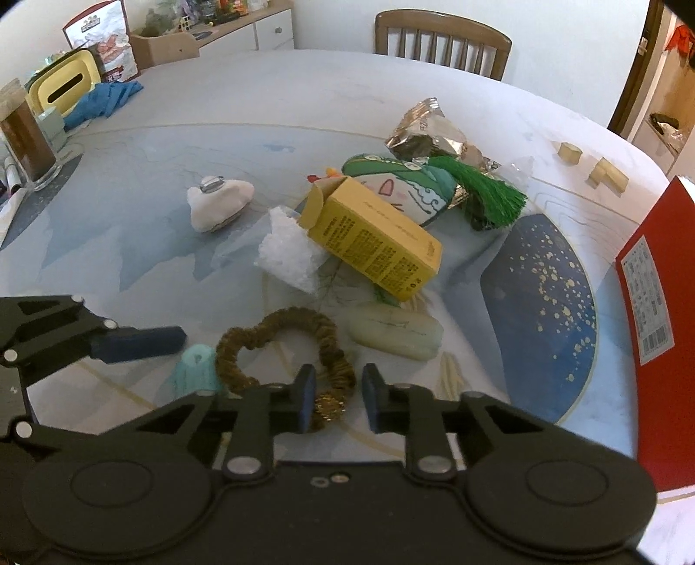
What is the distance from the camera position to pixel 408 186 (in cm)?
19.6

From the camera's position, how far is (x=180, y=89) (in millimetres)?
411

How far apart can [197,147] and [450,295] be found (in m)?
0.295

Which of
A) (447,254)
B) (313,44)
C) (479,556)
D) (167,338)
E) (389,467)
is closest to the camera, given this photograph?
(479,556)

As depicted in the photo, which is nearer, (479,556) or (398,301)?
(479,556)

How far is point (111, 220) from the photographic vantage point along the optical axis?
9.75 inches

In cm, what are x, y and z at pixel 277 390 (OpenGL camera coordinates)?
(-2.0, -2.8, -9.4)

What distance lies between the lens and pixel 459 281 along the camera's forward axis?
20.6cm

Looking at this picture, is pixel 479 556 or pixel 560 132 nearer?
pixel 479 556

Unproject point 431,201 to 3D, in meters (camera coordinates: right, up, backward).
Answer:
(0.058, 0.063, -0.199)

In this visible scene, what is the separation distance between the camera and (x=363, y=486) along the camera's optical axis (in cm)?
5.2

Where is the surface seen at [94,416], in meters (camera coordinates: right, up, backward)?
(-0.162, -0.078, -0.155)

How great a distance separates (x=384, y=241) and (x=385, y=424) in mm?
100

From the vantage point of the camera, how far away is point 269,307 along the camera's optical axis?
19.7cm

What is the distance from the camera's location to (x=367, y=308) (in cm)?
17.9

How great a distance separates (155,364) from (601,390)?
295 mm

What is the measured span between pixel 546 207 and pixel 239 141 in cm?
31.1

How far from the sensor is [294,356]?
0.179 metres

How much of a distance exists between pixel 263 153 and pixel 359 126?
105mm

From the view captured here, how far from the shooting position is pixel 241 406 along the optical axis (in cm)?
8.1

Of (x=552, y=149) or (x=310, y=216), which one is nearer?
(x=310, y=216)

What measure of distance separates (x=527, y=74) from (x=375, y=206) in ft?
3.925

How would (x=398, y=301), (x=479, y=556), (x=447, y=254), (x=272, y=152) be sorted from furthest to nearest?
(x=272, y=152) > (x=447, y=254) > (x=398, y=301) > (x=479, y=556)
